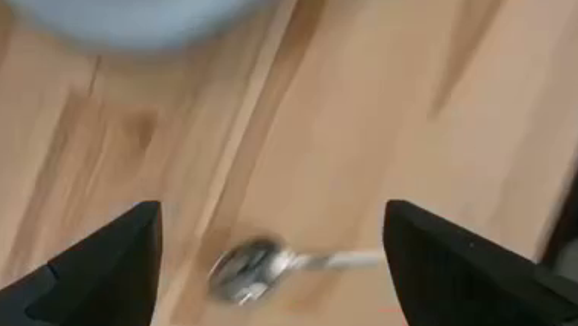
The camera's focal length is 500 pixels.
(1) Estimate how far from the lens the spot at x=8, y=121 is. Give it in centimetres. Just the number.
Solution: 20.9
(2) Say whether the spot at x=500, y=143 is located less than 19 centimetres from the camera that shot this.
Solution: no
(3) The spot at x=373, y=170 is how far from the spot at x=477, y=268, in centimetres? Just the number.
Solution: 21.5
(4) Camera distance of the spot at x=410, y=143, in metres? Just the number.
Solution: 0.299
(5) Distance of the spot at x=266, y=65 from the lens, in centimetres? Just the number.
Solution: 25.3
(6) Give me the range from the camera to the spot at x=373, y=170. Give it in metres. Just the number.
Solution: 0.292
